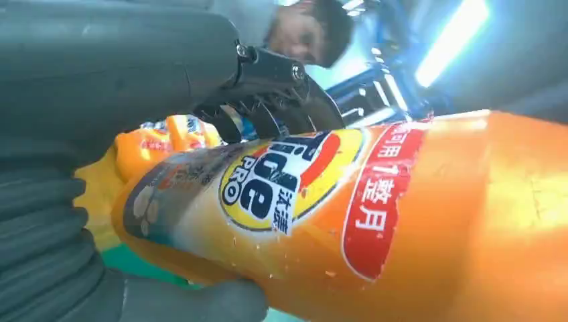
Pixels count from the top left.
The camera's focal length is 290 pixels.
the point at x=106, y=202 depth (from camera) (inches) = 14.9
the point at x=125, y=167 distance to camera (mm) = 405
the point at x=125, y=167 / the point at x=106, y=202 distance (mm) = 54
